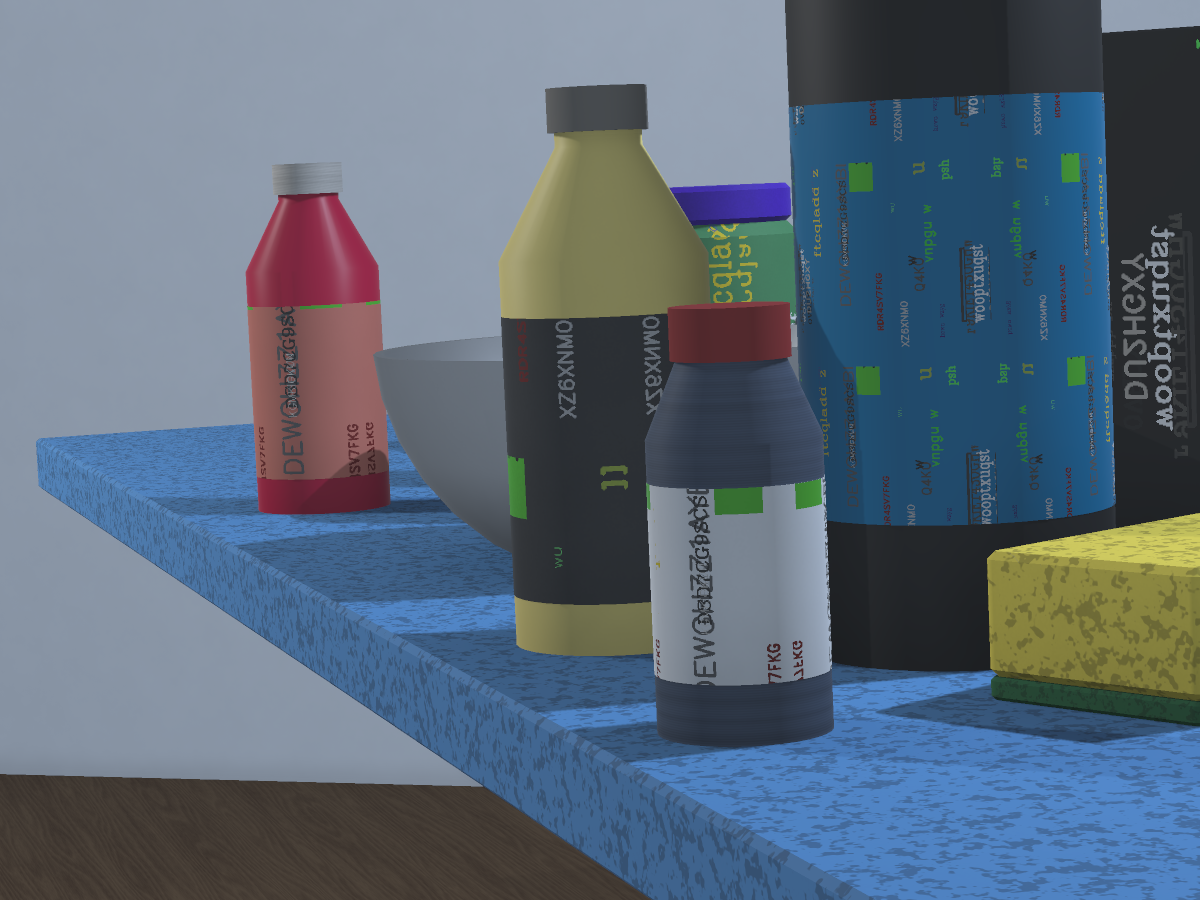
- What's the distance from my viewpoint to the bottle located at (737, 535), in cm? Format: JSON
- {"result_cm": 70.0}
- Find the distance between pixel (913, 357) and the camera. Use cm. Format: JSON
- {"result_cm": 79.0}
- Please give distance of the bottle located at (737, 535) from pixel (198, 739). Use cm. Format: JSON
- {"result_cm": 373.6}
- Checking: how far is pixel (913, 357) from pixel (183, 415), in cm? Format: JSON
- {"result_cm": 359.1}
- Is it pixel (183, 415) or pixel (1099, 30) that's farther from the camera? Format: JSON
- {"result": "pixel (183, 415)"}
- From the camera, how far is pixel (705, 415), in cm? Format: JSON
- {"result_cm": 70.2}
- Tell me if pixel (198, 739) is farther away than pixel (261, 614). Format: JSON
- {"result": true}
